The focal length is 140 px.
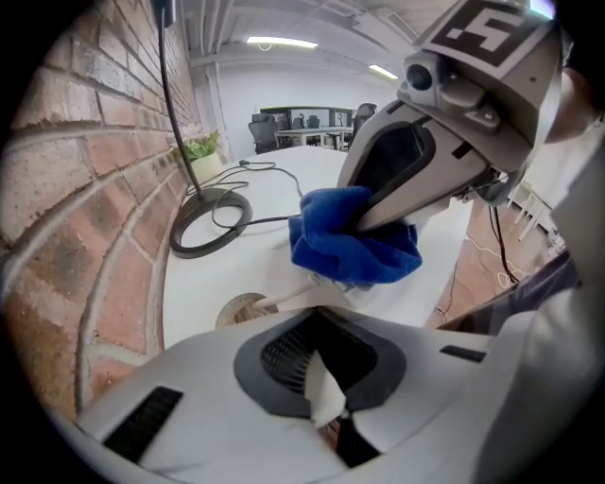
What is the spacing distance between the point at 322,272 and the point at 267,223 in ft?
0.436

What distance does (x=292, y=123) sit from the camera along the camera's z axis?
3012mm

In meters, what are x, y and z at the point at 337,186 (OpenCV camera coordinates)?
(0.022, -0.047, 0.130)

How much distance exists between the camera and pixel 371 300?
11.3 centimetres

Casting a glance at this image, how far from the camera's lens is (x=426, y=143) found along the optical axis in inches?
3.21

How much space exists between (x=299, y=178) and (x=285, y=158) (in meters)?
0.250

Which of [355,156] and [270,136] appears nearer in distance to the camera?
[355,156]

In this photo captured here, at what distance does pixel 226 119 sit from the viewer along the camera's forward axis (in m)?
2.259

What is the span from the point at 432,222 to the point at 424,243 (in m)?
0.062

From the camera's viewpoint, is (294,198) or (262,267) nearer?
(262,267)

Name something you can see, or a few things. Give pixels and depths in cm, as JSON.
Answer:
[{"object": "cloth", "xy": [354, 247], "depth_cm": 9.5}, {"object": "white power strip", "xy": [327, 284], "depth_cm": 12.8}]

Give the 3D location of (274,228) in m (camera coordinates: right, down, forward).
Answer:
(-0.054, -0.011, 0.191)

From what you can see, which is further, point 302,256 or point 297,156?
point 297,156

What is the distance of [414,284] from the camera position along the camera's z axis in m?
0.119

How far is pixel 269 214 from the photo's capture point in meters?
0.218

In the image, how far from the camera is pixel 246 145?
110.54 inches

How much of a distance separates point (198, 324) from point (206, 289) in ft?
0.121

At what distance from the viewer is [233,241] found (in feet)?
0.571
